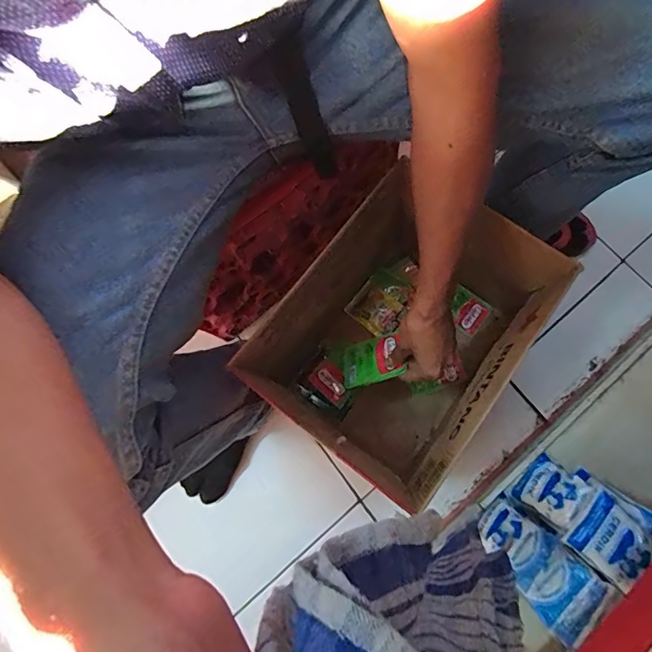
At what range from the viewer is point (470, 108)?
0.287 metres

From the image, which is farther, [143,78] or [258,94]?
[258,94]

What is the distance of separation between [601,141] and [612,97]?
40 millimetres

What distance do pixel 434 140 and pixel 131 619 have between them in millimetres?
323

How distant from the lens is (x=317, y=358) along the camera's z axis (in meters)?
0.733

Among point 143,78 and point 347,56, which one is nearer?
point 143,78

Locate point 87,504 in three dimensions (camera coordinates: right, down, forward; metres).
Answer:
(-0.098, 0.072, 0.208)

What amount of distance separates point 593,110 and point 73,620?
1.354 feet

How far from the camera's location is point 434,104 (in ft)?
0.982

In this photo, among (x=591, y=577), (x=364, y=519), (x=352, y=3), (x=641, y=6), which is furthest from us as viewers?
(x=364, y=519)

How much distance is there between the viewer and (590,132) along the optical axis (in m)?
0.321

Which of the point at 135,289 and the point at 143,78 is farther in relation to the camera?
the point at 135,289

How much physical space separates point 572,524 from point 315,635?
49.4 centimetres

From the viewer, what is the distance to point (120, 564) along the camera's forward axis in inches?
7.63

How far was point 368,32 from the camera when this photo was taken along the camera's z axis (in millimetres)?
334

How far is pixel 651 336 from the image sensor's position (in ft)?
2.062

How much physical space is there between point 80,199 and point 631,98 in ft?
1.363

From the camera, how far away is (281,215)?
543 mm

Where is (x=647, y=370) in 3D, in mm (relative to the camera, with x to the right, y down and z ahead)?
(491, 66, 634)

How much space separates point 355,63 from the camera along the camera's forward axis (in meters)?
0.355

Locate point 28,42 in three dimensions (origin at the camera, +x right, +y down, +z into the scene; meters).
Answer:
(-0.159, -0.154, 0.242)

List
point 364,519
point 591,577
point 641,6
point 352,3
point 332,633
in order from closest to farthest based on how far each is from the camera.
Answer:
point 332,633, point 641,6, point 352,3, point 591,577, point 364,519

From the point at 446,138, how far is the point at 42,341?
29.1cm
